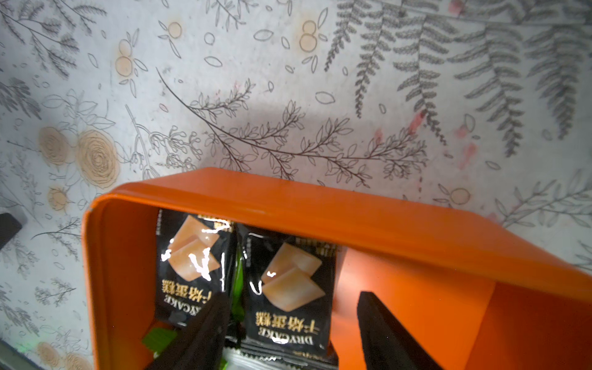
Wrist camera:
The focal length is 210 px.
(1) Please report the left/right offset of the black packet at <186, 288> from the gripper.
Solution: Maybe 5.7cm left.
(2) How much does the wrist need to advance for the fingertips to be even with the black packet at <186, 288>?
Solution: 1.2cm along the approach axis.
